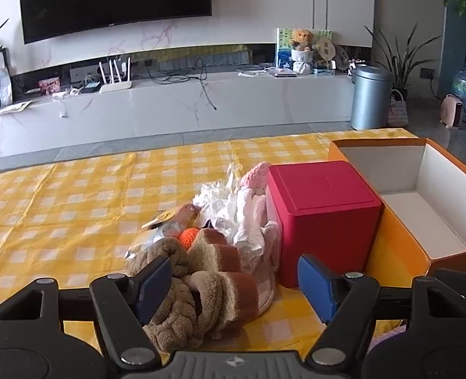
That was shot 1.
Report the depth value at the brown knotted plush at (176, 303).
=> 0.30 m.
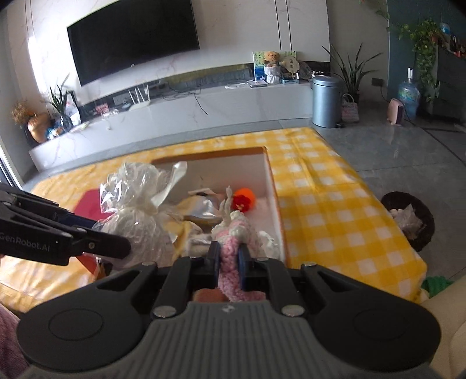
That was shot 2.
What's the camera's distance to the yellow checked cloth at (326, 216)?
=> 0.36 m.
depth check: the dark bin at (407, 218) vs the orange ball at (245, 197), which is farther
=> The dark bin.
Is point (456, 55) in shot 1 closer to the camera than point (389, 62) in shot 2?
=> No.
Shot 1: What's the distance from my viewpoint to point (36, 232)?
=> 0.48 m.
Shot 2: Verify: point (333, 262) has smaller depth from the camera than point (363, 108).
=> Yes.
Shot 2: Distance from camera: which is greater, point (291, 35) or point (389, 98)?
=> Point (389, 98).
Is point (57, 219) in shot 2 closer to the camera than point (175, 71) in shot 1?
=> Yes.
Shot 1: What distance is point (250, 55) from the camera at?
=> 1.98 m.
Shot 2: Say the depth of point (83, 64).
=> 1.38 m.
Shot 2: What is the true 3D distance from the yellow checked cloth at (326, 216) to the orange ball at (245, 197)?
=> 0.15 m.
